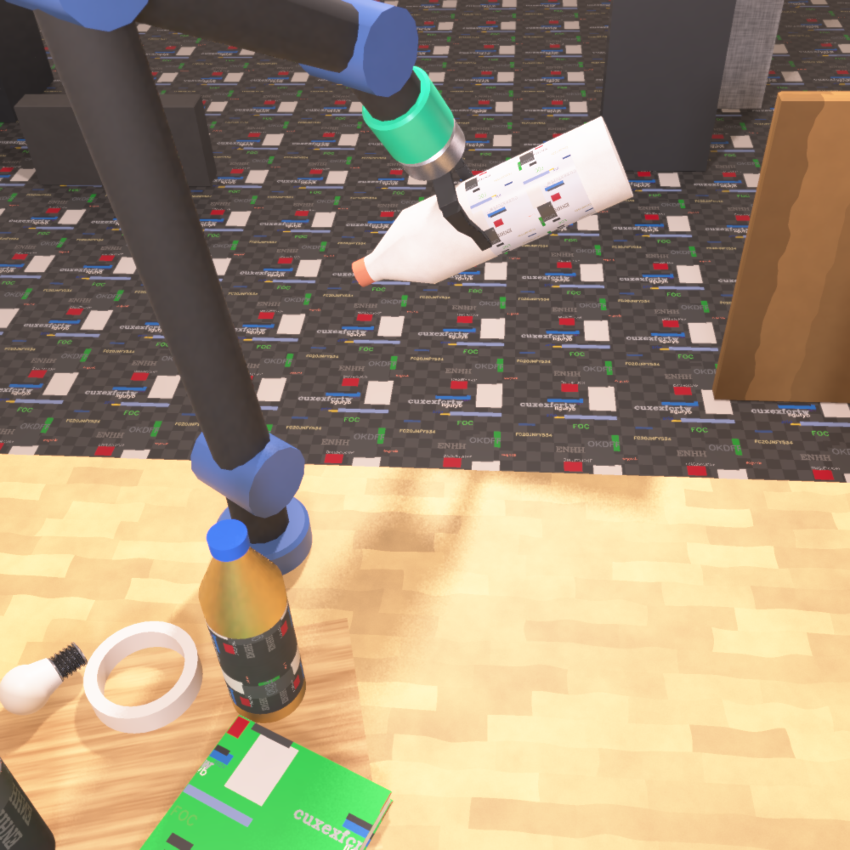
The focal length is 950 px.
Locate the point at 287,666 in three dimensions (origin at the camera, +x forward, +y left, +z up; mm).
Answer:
(780, 113, -199)

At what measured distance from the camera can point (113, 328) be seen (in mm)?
2361

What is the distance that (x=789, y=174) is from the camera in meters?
1.709

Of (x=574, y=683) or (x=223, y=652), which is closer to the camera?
(x=223, y=652)

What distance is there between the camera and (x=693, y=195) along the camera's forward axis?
8.981 ft

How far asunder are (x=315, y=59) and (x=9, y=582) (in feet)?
1.914

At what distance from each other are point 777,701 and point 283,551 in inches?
18.25

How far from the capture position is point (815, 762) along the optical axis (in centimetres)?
76.9

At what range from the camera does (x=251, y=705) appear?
79.5 centimetres

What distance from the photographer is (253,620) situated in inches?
28.24

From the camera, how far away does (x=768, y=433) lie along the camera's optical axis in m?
2.001

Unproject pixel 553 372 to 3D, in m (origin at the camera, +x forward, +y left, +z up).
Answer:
(2.172, -0.296, 0.120)

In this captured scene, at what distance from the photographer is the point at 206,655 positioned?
865 millimetres

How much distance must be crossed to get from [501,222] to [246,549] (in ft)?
1.537

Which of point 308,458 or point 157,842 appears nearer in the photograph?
point 157,842

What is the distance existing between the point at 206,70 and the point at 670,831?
3.400 metres

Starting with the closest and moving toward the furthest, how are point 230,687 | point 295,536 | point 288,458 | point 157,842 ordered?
point 157,842
point 230,687
point 288,458
point 295,536
